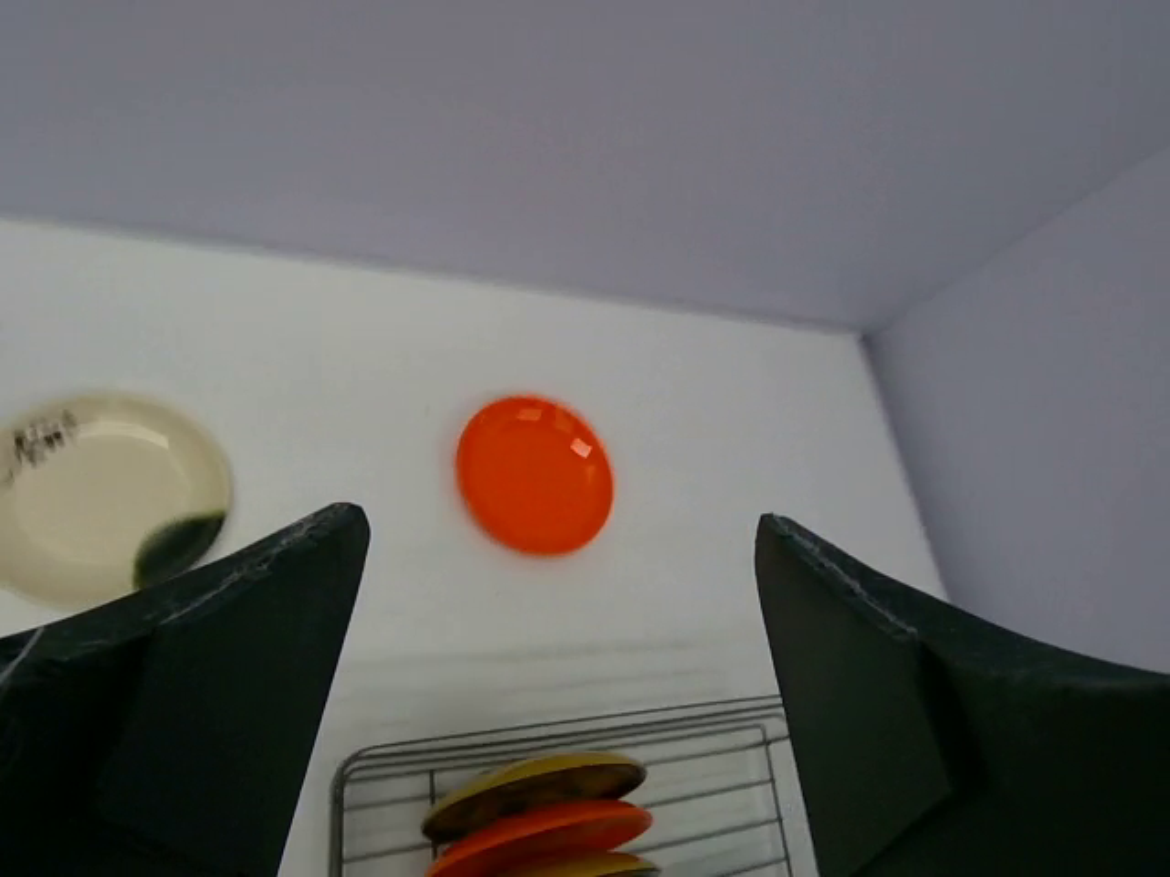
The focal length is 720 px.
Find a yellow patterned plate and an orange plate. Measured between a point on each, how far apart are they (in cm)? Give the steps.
Yellow patterned plate: at (521, 786), depth: about 41.2 cm
Orange plate: at (531, 461), depth: about 64.1 cm
Gap across the image: about 18.3 cm
Depth gap = 64.1 - 41.2 = 22.9 cm
Total distance = sqrt(gap across the image^2 + depth gap^2) = sqrt(18.3^2 + 22.9^2) = 29.3 cm
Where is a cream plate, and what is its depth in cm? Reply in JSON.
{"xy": [116, 488], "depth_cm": 48.1}
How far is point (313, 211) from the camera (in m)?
0.598
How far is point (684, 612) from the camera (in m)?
0.662
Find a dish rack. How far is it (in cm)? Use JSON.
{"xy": [721, 793], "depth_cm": 60.7}
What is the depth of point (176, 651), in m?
0.084
